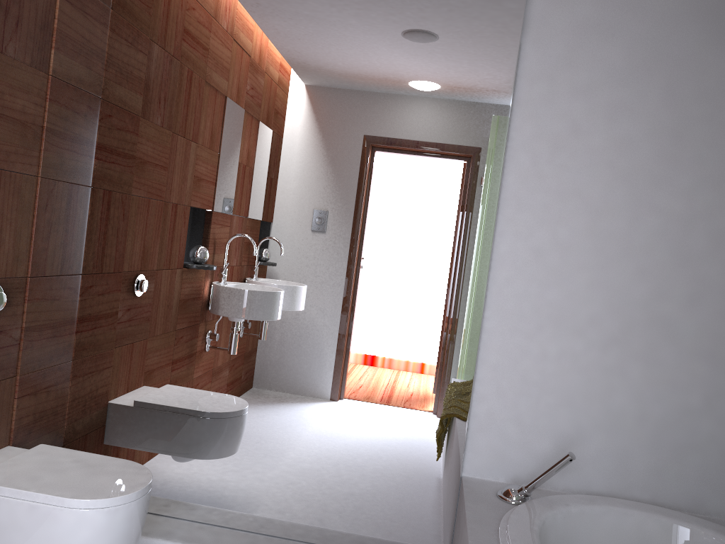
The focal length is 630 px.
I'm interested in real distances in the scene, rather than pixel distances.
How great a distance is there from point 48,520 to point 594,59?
6.94 feet

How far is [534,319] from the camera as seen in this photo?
2105mm

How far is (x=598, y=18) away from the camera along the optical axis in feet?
6.74

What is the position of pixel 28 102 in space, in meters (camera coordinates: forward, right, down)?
(1.88, -1.00, -0.51)

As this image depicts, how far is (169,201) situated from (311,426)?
94 centimetres

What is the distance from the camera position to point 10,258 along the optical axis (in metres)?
1.89

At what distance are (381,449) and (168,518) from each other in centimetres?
82

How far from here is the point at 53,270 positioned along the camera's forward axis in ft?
6.89

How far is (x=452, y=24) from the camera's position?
2091mm

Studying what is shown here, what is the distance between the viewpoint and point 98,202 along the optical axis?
226 centimetres

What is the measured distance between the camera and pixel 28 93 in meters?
1.87

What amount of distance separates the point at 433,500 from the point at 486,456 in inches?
9.2

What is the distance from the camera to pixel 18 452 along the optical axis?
1.96 meters

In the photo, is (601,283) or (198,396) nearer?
(601,283)

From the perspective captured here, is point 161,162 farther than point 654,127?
Yes

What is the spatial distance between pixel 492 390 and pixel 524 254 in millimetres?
472

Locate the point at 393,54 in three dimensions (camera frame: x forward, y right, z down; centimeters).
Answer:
(212, 10, -73)

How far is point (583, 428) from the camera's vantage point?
6.87 feet

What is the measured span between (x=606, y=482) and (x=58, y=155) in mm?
2100

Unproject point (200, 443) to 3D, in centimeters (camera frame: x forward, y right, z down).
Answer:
(224, -58, 61)

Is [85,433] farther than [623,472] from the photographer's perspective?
Yes
